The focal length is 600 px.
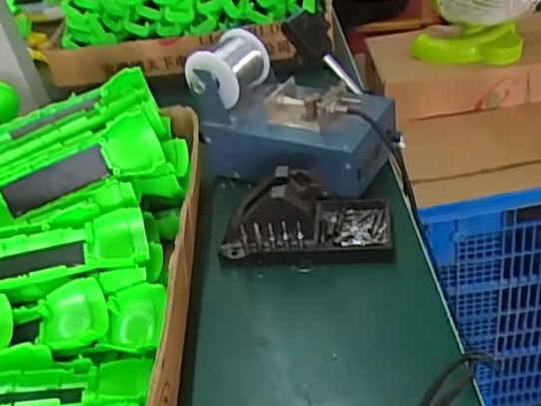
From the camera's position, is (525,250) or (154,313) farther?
(525,250)

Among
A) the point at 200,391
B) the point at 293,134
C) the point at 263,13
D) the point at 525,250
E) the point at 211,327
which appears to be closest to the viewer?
the point at 200,391

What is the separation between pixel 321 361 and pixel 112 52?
56.3 centimetres

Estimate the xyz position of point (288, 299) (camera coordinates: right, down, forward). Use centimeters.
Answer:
(1.6, 8.3, 51.9)

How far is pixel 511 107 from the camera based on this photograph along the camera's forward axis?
1.082 meters

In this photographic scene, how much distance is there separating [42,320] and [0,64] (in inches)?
14.69

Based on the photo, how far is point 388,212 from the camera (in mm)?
577

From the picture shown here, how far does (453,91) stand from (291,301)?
0.684 m

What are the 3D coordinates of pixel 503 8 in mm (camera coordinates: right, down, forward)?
(389, -325, 981)

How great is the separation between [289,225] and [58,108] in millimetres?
253

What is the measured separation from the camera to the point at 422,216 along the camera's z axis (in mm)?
876

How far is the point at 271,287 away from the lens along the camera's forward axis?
0.535 meters

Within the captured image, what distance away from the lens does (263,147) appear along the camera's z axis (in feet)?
2.034

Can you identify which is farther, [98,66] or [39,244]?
[98,66]

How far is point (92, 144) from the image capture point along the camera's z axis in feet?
1.703

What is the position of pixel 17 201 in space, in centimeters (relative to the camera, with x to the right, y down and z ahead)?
(-21.9, -0.1, 52.8)

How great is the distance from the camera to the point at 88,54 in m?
0.850

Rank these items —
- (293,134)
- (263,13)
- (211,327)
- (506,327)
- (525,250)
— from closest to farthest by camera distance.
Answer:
(211,327) < (293,134) < (263,13) < (525,250) < (506,327)

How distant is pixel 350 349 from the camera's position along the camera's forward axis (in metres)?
0.469

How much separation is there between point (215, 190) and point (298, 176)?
162 millimetres

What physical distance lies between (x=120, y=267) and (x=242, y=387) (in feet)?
0.425

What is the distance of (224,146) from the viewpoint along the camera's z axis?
2.122ft

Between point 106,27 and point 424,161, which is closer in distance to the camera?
point 106,27
